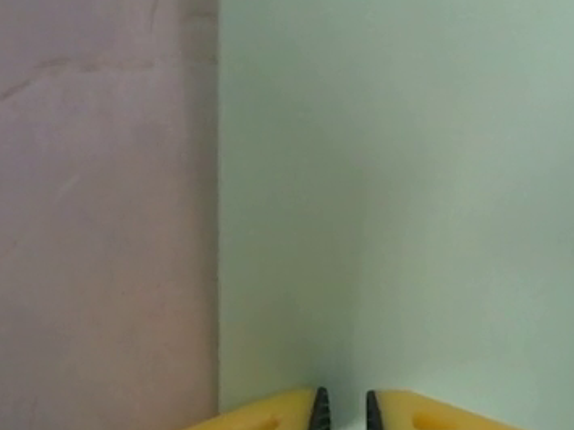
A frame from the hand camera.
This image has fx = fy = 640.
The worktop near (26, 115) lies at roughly 7 centimeters from the camera.
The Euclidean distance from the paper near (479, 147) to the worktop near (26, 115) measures 6 centimeters.
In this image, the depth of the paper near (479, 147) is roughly 9 centimeters.
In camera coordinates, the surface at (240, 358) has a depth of 9 centimeters.
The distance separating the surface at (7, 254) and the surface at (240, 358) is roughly 3 centimeters.
